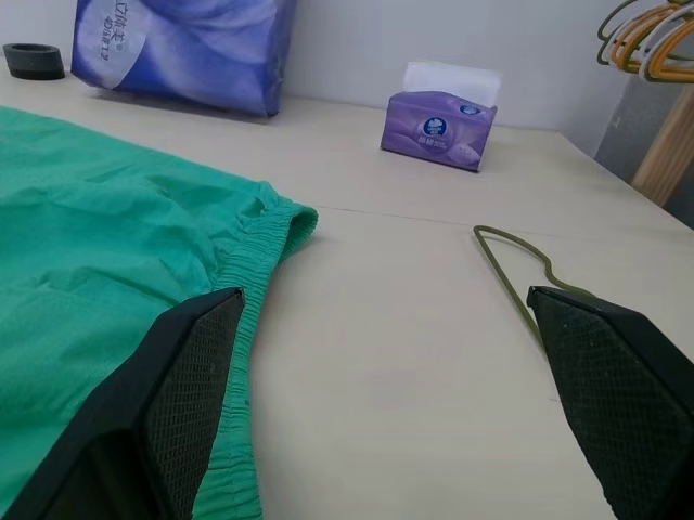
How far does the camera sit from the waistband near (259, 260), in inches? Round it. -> 10 inches
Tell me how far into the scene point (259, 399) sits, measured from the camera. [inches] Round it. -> 7 inches
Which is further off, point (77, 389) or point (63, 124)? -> point (63, 124)
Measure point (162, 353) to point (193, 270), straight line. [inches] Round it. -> 7 inches
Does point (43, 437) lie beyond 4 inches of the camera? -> yes
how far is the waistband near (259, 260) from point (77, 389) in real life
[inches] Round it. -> 5 inches
